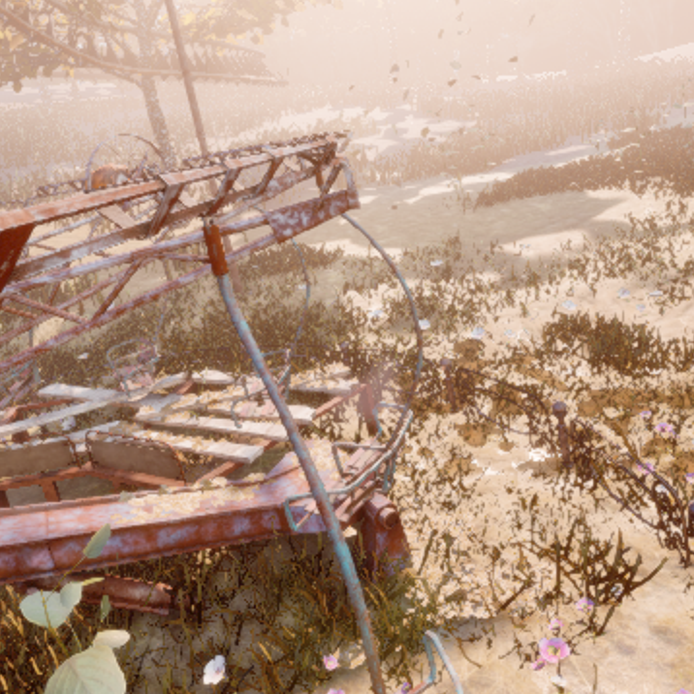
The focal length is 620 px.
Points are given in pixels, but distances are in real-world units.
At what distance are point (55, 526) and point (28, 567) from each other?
1.11 feet

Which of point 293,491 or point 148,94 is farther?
point 148,94

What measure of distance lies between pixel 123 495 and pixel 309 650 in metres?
2.16

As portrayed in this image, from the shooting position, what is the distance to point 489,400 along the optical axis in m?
8.85

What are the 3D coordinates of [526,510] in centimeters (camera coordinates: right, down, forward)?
(182, 158, 656)

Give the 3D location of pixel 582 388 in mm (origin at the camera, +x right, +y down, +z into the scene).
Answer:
(3171, 497, 8440)

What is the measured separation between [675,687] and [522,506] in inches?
80.1

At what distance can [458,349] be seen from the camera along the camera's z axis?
34.8ft

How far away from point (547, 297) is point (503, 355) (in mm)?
1988

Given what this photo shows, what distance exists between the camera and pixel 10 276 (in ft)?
4.18

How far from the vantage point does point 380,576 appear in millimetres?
6159

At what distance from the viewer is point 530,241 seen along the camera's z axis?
51.0ft

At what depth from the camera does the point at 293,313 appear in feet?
42.9

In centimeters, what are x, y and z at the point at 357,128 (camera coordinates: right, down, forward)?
(76, -1520, 4097)

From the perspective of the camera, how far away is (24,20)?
65.8ft

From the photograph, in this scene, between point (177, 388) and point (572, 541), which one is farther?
point (177, 388)

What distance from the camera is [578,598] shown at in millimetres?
5436

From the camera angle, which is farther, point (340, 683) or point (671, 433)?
point (671, 433)

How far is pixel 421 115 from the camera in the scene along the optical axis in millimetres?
44203

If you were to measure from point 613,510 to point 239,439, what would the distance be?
4966 mm

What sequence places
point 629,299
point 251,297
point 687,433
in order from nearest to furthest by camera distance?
point 687,433 → point 629,299 → point 251,297

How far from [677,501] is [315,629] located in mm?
3128

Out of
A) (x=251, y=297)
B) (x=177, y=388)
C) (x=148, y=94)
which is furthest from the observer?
(x=148, y=94)
